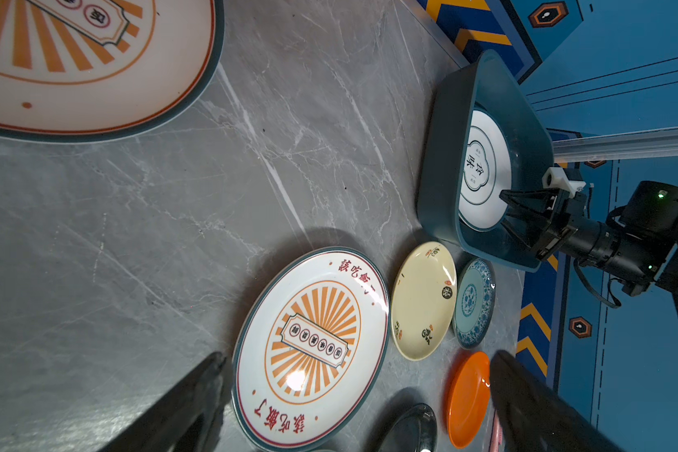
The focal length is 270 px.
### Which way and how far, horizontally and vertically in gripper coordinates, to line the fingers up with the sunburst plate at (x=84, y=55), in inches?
Left by 6.2 inches; up by 3.6 inches.

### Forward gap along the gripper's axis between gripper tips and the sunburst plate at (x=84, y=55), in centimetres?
Roughly 12.2 centimetres.

